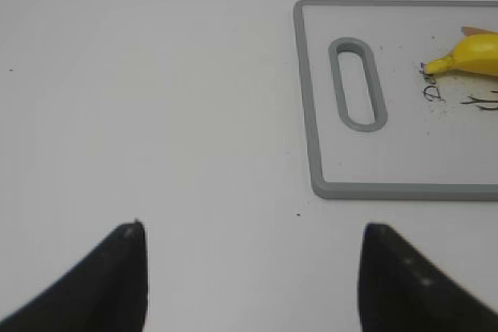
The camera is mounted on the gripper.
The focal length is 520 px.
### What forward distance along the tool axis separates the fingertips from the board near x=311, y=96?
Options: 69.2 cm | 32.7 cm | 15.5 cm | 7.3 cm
32.7 cm

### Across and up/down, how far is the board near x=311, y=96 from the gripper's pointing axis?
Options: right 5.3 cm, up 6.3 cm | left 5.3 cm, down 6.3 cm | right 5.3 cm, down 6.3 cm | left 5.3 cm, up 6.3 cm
right 5.3 cm, down 6.3 cm

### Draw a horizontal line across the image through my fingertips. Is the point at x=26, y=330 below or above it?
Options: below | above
below

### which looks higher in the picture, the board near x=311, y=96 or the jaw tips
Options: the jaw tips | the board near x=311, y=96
the board near x=311, y=96

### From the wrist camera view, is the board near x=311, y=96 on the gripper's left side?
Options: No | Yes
No

